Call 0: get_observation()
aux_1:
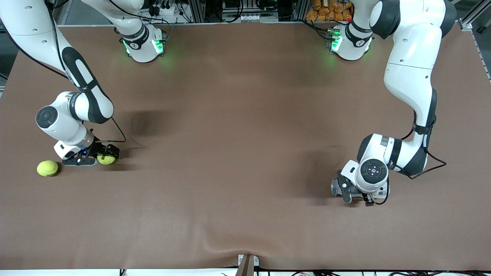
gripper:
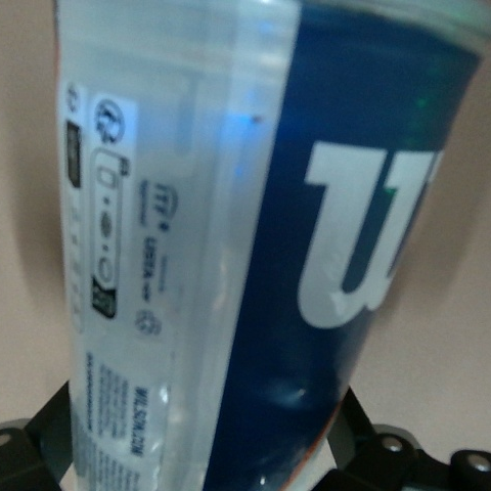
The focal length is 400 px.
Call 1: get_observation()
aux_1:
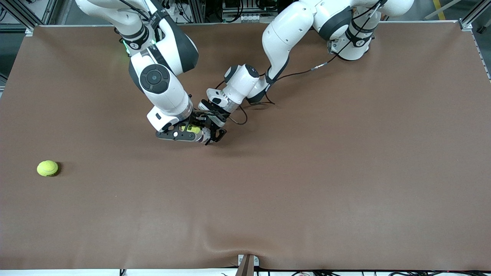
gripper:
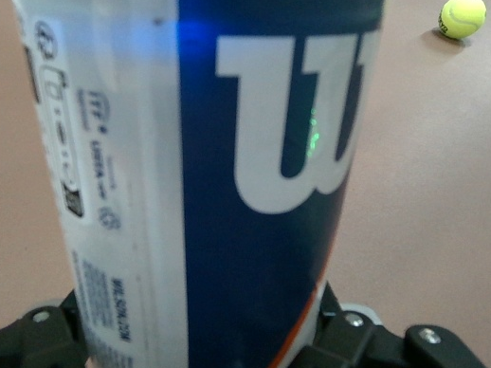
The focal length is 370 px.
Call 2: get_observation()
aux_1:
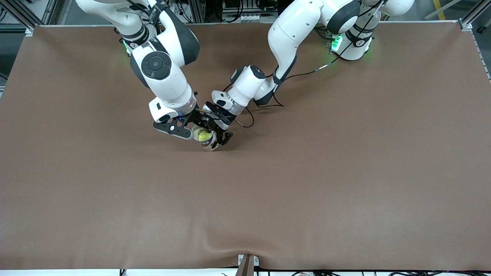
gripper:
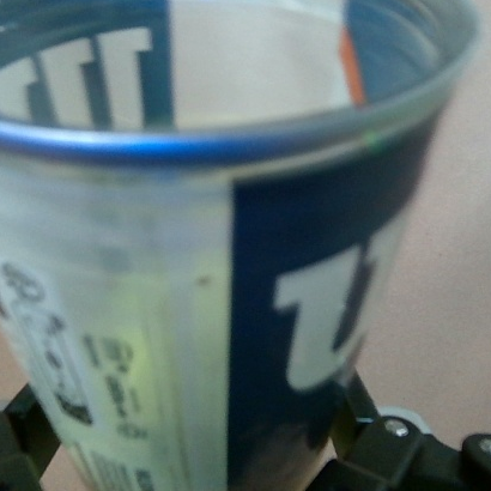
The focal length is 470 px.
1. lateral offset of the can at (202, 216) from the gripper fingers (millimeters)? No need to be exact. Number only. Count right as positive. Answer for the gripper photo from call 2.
+5
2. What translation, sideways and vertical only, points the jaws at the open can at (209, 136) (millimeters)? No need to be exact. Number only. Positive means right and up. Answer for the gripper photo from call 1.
+7, +73
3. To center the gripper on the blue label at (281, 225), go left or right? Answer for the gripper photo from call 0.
right
